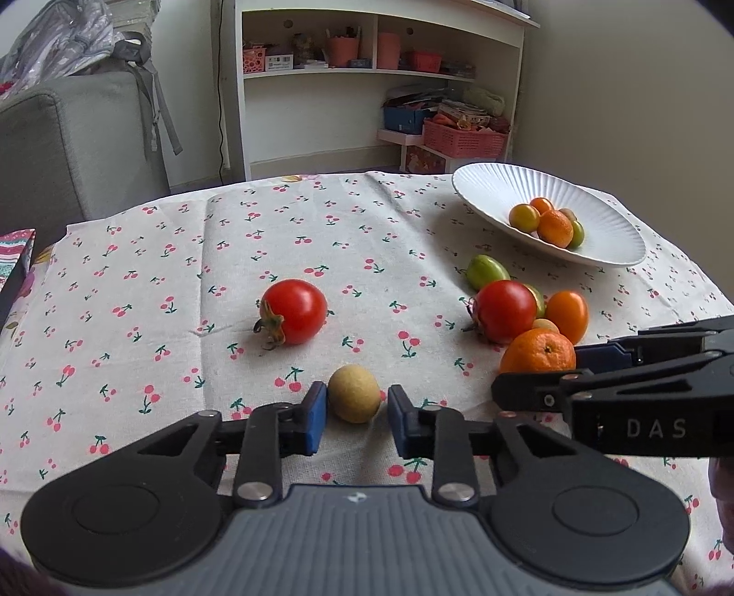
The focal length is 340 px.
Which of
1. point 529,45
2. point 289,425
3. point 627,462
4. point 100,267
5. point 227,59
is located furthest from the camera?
point 529,45

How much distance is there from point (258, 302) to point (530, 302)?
170 millimetres

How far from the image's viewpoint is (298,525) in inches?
2.02

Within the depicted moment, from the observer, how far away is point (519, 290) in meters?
0.186

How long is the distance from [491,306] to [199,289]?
19.8cm

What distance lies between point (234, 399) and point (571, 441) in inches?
5.98

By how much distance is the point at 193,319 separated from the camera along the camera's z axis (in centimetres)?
20.6

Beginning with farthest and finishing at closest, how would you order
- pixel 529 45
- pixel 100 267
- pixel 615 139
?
pixel 529 45 > pixel 615 139 > pixel 100 267

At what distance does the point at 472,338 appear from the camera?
0.202 meters

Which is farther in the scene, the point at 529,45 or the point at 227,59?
the point at 529,45

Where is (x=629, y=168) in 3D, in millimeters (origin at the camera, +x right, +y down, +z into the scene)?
(900, -482, 780)

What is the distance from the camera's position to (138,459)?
0.063 metres

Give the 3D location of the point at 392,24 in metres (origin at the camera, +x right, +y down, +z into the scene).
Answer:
(0.139, -1.131, 0.972)

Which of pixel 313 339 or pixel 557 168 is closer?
pixel 313 339

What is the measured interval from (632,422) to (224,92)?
107.2cm

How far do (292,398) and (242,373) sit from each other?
3.3 cm

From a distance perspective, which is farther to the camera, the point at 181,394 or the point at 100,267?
the point at 100,267

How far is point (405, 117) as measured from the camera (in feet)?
3.786

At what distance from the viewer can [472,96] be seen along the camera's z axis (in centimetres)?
106.7

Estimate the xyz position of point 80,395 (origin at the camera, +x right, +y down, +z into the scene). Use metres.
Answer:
(-0.168, 0.050, 0.153)

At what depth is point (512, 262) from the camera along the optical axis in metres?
0.274

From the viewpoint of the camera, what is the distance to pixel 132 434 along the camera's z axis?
14.2 centimetres

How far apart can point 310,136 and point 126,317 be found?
1220 millimetres
